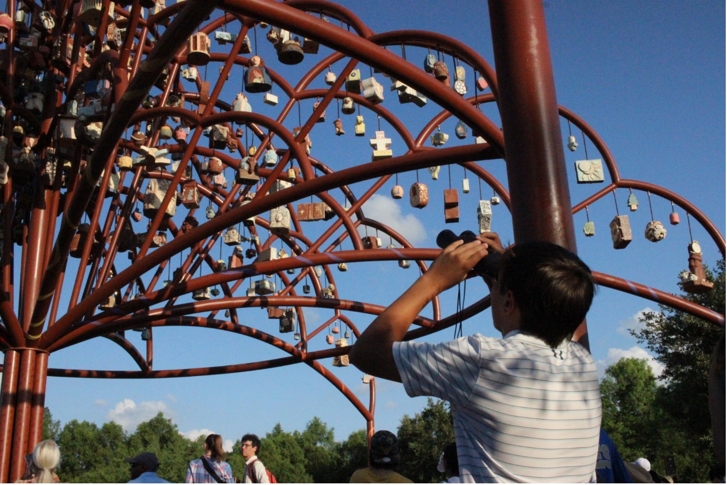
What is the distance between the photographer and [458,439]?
6.73 feet

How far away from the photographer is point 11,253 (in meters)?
12.3

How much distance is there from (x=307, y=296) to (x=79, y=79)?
19.9 feet

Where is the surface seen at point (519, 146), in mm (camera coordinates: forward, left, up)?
(4047, -862, 533)

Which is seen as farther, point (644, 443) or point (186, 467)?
point (186, 467)

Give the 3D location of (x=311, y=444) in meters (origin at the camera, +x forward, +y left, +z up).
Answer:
(76.56, 5.41, -21.16)

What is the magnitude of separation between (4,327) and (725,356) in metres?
11.1

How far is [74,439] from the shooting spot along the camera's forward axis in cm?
7075

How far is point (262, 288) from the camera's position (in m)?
15.4

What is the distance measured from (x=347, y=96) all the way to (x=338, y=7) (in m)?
2.22

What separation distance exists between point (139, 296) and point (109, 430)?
66.6 meters

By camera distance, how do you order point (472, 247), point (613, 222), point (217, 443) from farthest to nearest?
point (613, 222), point (217, 443), point (472, 247)

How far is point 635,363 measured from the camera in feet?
202

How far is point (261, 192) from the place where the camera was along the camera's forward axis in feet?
34.2

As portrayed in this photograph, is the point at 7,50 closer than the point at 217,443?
No

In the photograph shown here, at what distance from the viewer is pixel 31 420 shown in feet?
36.2

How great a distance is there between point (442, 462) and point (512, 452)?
371cm

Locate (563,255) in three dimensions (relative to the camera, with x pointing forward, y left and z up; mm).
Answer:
(2109, -578, -37)

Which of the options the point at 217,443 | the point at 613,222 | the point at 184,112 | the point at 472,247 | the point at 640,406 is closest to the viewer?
the point at 472,247

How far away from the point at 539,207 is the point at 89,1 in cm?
829

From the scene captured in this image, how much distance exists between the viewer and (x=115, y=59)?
9.31 metres

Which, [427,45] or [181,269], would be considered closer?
[427,45]

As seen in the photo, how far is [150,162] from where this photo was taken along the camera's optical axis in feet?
36.3
